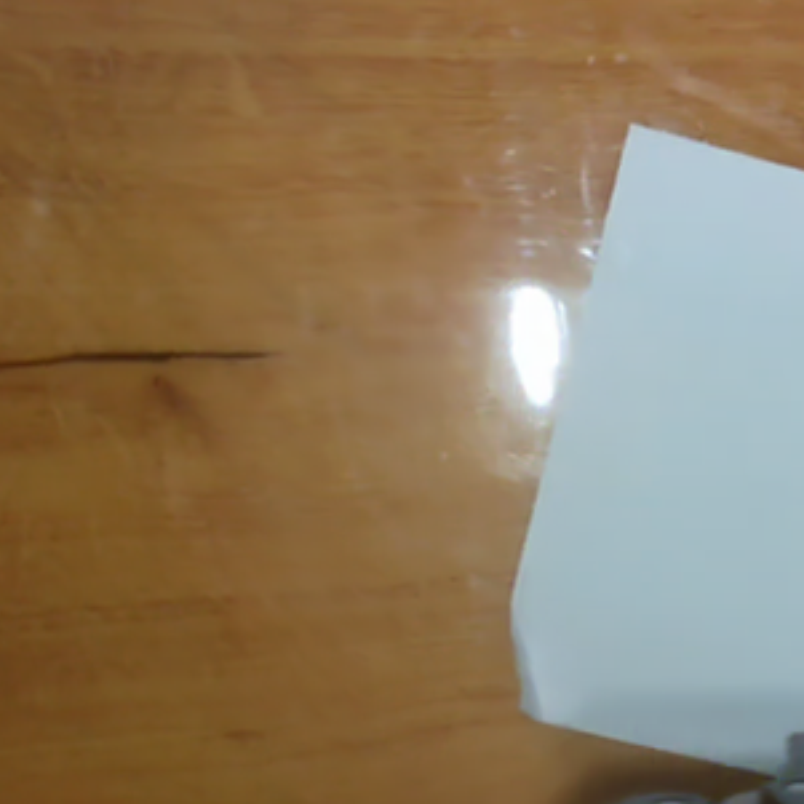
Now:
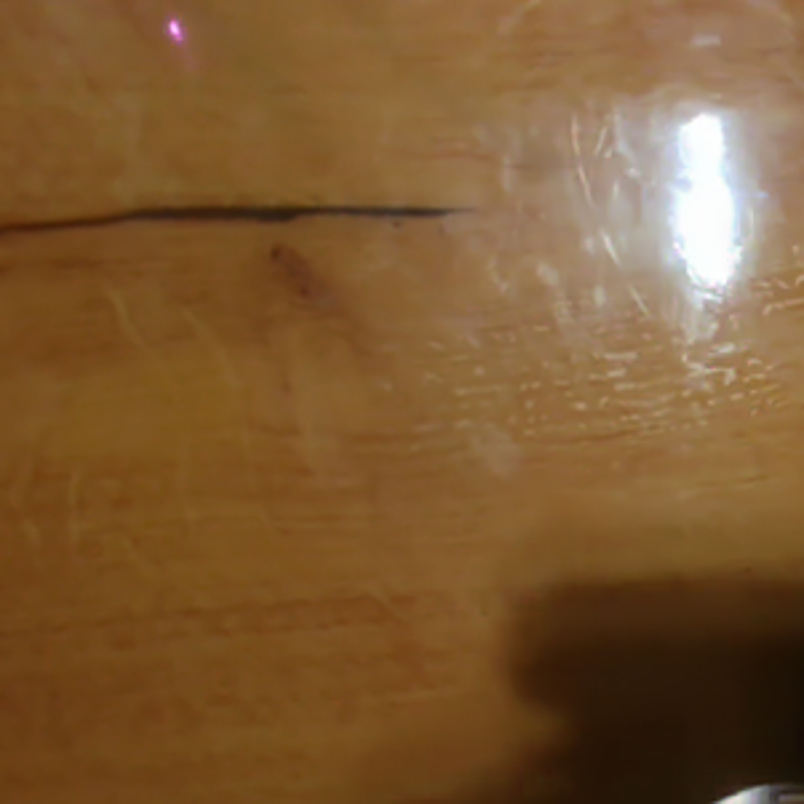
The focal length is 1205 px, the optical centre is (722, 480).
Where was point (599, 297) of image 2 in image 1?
[365, 408]
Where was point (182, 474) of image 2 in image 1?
[93, 519]
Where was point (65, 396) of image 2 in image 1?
[21, 471]
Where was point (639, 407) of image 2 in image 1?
[388, 476]
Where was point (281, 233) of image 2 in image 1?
[160, 369]
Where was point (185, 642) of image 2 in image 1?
[90, 627]
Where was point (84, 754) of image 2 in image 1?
[22, 699]
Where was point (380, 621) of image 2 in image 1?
[217, 613]
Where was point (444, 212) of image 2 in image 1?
[263, 355]
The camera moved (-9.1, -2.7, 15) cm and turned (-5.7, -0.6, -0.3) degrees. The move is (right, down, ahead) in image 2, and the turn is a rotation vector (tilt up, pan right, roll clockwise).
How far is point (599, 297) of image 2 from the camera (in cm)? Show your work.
Same point in image 1: (365, 408)
Lens distortion: small
With the camera's turn undone = (365, 408) rotated by (5.7, 0.6, 0.3) degrees = (376, 285)
Parallax in x = 376 - 599 = -223 px
Pixels from centre = 376 - 722 = -346 px
Depth = (focal length * move right - pixels from centre * move ahead) / parallax = (1205 * (-9.1) - (-346) * 15) / (-223) = (-10965.5 - (-5190)) / (-223) = -5775.5 / (-223) = 25.9 cm
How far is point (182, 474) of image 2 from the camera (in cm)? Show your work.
Same point in image 1: (93, 519)
Lens distortion: small
With the camera's turn undone = (93, 519) rotated by (5.7, 0.6, 0.3) degrees = (108, 396)
Parallax in y = 396 - 474 = -78 px
Pixels from centre = 396 - 480 = -84 px
Depth = (focal length * move down - pixels from centre * move ahead) / parallax = (1205 * (-2.7) - (-84) * 15) / (-78) = (-3253.5 - (-1260)) / (-78) = -1993.5 / (-78) = 25.6 cm
